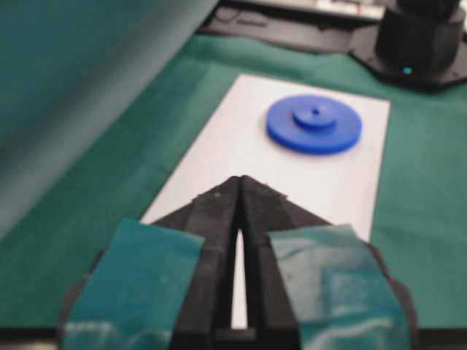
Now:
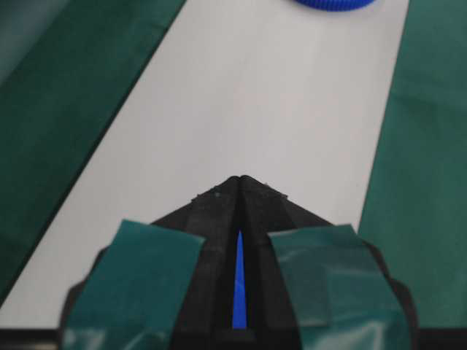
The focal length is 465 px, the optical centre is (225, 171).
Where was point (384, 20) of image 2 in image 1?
[363, 163]
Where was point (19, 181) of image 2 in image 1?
[29, 306]
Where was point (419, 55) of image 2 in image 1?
[396, 191]
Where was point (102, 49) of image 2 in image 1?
[114, 189]
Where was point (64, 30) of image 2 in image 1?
[81, 173]
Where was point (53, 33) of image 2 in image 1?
[71, 175]
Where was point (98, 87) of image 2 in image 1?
[108, 221]
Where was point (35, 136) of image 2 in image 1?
[48, 264]
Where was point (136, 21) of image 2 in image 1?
[145, 165]
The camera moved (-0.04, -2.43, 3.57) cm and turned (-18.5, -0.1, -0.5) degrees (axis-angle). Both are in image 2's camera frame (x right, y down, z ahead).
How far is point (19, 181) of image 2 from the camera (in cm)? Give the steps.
Same point in image 1: (29, 306)
Lens distortion: small
With the camera's turn undone = (29, 306) rotated by (18.5, 0.1, 0.5) degrees = (37, 151)
Disparity in y = 151 − 181 = -30 px
Pixels from centre = 151 − 171 = -20 px
Depth = (focal length × move down − pixels from centre × move ahead) / disparity = (465 × (-2.43) − (-20) × 3.57) / (-30) = (-1129.95 − (-71.4)) / (-30) = -1058.55 / (-30) = 35.3 cm
